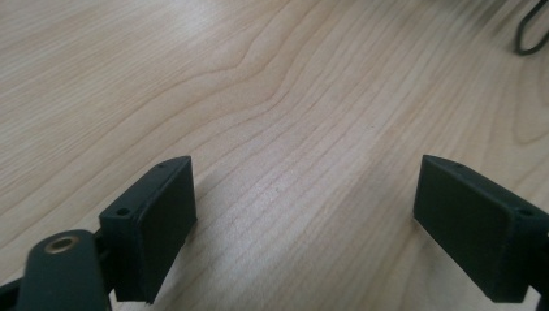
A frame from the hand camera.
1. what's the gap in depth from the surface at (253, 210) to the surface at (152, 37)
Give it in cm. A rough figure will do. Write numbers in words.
four centimetres
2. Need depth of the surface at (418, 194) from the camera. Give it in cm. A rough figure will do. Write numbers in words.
nine centimetres
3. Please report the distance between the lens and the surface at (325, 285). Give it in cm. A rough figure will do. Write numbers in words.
nine centimetres
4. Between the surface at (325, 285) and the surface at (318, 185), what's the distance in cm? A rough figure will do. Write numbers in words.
four centimetres
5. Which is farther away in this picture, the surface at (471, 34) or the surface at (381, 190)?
the surface at (471, 34)
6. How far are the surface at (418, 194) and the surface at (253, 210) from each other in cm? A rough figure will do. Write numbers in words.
six centimetres
